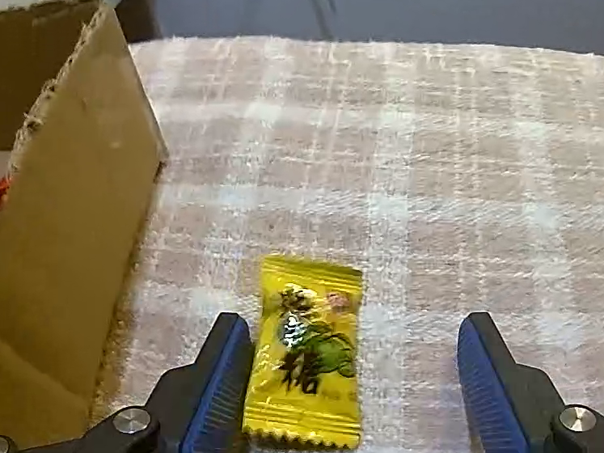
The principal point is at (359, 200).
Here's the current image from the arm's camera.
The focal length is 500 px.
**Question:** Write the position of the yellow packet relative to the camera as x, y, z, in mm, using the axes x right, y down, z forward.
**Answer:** [-12, 46, 109]

